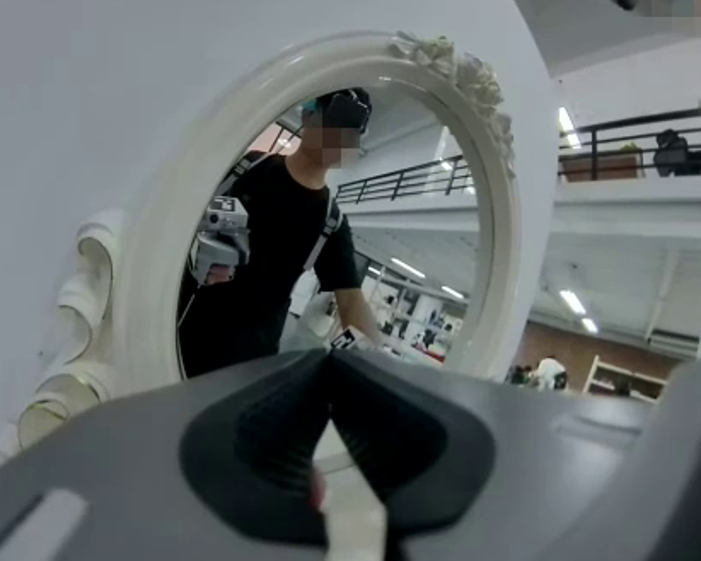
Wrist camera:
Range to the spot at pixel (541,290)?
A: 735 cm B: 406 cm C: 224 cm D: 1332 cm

B

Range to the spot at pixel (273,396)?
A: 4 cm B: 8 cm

B

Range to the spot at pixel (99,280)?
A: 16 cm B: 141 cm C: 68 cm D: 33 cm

A

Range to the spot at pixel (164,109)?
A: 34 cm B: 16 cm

B

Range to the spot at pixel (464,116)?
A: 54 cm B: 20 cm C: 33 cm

C

